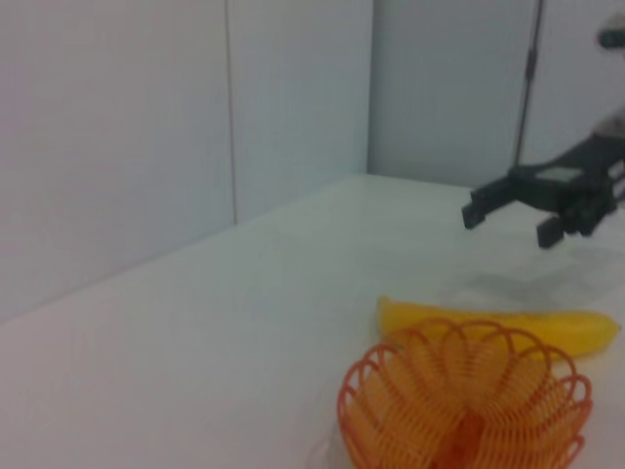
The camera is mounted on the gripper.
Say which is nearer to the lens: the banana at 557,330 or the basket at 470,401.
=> basket
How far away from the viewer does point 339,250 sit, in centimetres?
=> 69.3
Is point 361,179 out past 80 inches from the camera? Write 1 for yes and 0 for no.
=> 0
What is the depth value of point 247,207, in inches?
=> 31.5
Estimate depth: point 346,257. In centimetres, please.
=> 67.2
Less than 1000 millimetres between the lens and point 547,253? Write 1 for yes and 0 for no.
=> 1
